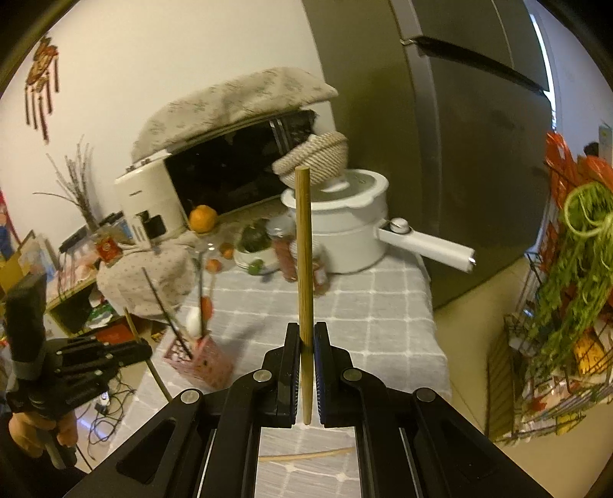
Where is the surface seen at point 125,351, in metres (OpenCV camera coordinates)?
(-0.171, 0.077, 0.162)

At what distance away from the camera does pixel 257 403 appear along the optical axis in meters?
0.07

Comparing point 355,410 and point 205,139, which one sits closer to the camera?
point 355,410

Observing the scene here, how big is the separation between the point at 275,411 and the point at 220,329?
0.46 meters

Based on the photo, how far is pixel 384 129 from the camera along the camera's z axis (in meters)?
0.56

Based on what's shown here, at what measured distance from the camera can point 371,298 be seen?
455mm

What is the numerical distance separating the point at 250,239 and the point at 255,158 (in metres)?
0.24

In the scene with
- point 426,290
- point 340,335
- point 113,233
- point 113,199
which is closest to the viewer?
point 340,335

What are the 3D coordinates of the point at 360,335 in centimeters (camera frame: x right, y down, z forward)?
(9.2, 11.5, 39.5)

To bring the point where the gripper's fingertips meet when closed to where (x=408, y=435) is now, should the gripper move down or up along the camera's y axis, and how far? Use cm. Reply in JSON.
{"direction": "down", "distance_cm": 1.9}

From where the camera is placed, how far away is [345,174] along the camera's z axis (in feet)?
1.70

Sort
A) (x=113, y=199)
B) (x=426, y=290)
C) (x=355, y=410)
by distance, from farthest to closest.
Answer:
(x=113, y=199) > (x=426, y=290) > (x=355, y=410)

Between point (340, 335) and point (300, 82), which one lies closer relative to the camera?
point (340, 335)

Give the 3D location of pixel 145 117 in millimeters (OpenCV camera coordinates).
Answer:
(-664, -618, 636)

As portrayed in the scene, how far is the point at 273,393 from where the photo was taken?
7.3 cm

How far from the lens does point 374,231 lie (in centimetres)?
46.3

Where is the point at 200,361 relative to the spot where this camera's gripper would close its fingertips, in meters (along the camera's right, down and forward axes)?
(-0.165, 0.105, 0.185)

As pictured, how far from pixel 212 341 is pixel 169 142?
1.678 feet

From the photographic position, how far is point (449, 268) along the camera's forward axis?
0.63 m

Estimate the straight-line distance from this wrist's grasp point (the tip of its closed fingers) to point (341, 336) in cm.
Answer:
29.2

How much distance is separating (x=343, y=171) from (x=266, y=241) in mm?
249

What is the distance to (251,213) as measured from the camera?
2.327 feet

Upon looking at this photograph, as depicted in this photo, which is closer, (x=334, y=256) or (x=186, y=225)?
(x=334, y=256)

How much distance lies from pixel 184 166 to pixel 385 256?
0.59 m

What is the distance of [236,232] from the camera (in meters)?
0.69

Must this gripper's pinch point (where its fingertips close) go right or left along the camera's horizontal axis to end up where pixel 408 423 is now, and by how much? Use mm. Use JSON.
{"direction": "right", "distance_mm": 33}

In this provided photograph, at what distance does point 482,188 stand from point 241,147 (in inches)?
26.56
